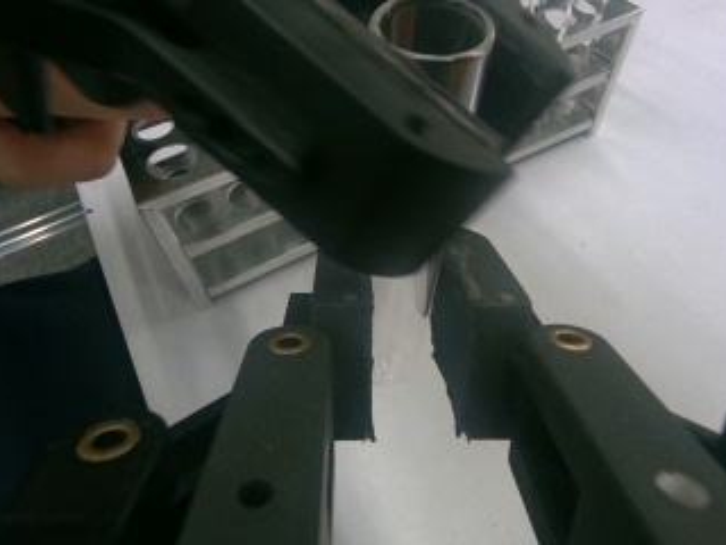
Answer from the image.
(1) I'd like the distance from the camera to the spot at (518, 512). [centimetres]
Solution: about 17.3 cm
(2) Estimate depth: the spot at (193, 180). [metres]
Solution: about 0.180 m
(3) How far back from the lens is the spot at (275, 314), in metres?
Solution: about 0.228 m
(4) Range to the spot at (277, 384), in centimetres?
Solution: about 6.6 cm
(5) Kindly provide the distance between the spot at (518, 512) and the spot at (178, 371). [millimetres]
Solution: about 148 mm
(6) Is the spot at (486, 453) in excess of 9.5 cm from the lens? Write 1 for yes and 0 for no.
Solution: 1
